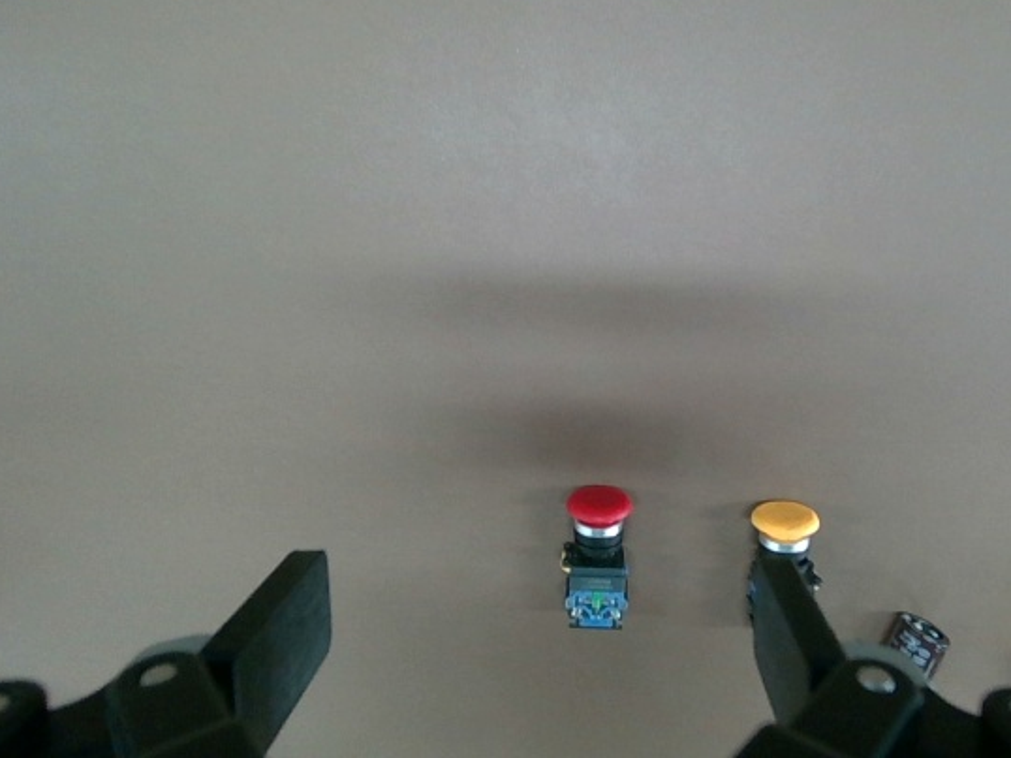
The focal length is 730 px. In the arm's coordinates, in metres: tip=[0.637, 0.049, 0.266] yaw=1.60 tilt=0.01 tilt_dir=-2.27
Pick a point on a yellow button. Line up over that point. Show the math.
Yellow button: pixel (786, 521)
Going straight down, the gripper lands at: (578, 361)
Offset right in the image ≈ 0.118 m
Offset up in the image ≈ -0.090 m
Image right, in the arm's axes = (cos(yaw), sin(yaw)) = (cos(1.60), sin(1.60)) = (-0.029, 1.000)
Image up, in the arm's axes = (-sin(yaw), cos(yaw)) = (-1.000, -0.029)
Move = offset right × image right + offset up × image up = 0.118 × (-0.029, 1.000) + (-0.090) × (-1.000, -0.029) = (0.087, 0.121) m
Target = tip + move = (0.637, 0.049) + (0.087, 0.121) = (0.724, 0.170) m
Length of the move = √(0.087² + 0.121²) = 0.149 m
Lined up before the move (within 0.02 m)? 0.149 ≥ 0.02, so no
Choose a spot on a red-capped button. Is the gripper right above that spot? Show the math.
Red-capped button: pixel (594, 505)
Going straight down, the gripper lands at: (578, 361)
Offset right in the image ≈ 0.009 m
Offset up in the image ≈ -0.080 m
Image right, in the arm's axes = (cos(yaw), sin(yaw)) = (cos(1.60), sin(1.60)) = (-0.029, 1.000)
Image up, in the arm's axes = (-sin(yaw), cos(yaw)) = (-1.000, -0.029)
Move = offset right × image right + offset up × image up = 0.009 × (-0.029, 1.000) + (-0.080) × (-1.000, -0.029) = (0.080, 0.011) m
Target = tip + move = (0.637, 0.049) + (0.080, 0.011) = (0.717, 0.060) m
Length of the move = √(0.080² + 0.011²) = 0.081 m
Lined up (within 0.02 m)? 0.081 ≥ 0.02, so no
